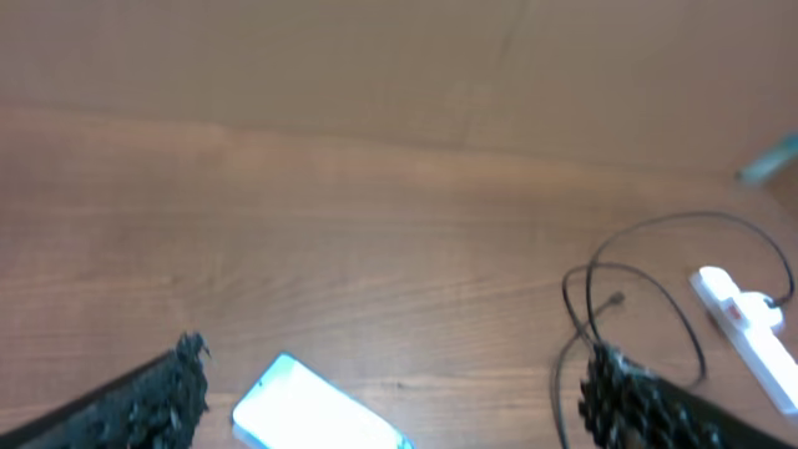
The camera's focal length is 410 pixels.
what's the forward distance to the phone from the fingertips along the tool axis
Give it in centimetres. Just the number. 18.5
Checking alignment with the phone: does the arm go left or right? left
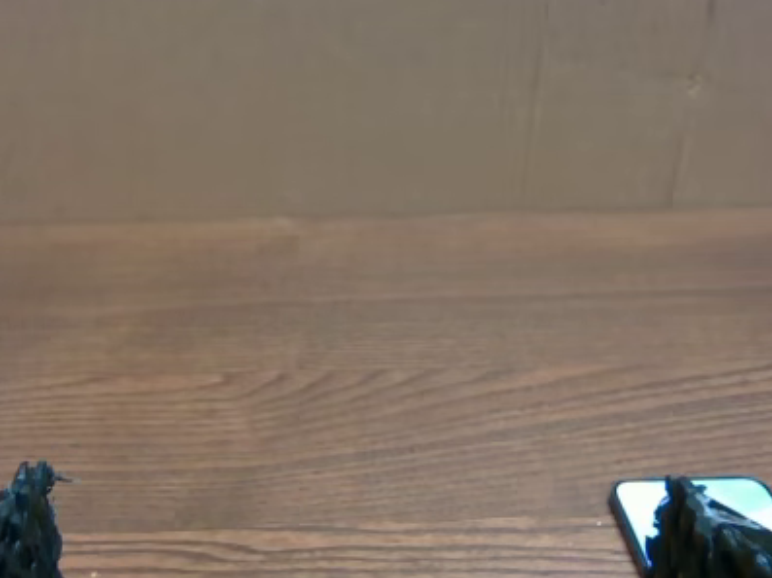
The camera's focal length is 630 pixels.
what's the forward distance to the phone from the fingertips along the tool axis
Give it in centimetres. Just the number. 16.4
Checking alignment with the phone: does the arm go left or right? right
